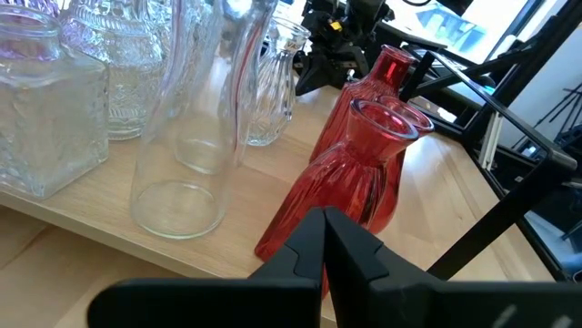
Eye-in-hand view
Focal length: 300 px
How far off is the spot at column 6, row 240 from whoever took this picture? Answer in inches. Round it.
about 7 inches
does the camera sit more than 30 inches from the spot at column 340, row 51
no
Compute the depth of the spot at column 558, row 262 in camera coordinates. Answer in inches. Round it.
about 16 inches
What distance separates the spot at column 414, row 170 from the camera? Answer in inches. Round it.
about 19 inches
